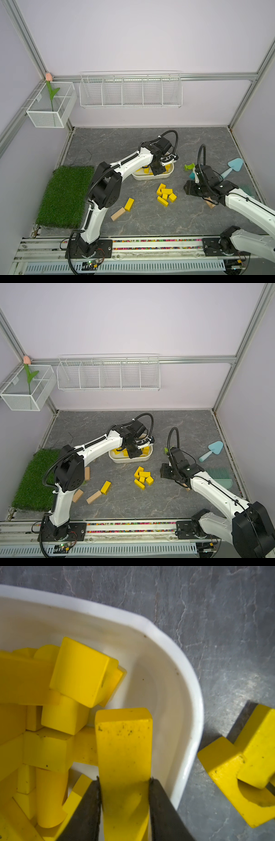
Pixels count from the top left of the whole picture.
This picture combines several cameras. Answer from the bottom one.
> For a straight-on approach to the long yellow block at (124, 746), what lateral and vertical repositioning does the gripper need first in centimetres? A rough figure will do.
right by 0 centimetres, up by 3 centimetres
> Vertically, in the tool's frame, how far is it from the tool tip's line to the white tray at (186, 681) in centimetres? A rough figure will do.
up by 6 centimetres
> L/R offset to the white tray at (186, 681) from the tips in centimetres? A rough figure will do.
right by 3 centimetres
